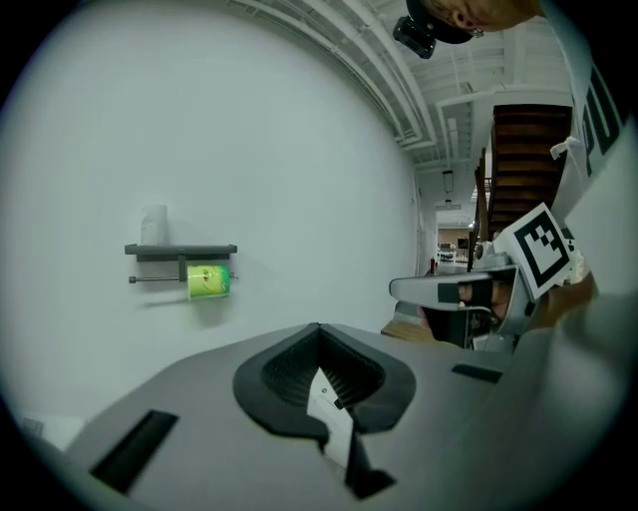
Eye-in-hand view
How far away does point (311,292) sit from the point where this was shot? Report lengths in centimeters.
Roughly 71.8 centimeters from the viewpoint.
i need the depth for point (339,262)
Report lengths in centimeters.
Point (339,262) sits about 85.8 centimeters away.
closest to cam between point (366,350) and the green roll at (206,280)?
Going with point (366,350).
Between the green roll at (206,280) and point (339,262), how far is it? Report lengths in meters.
Best guess: 0.666 meters.
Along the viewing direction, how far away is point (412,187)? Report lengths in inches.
I'd estimate 83.5 inches.
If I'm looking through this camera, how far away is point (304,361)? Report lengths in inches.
Depth: 3.4 inches.
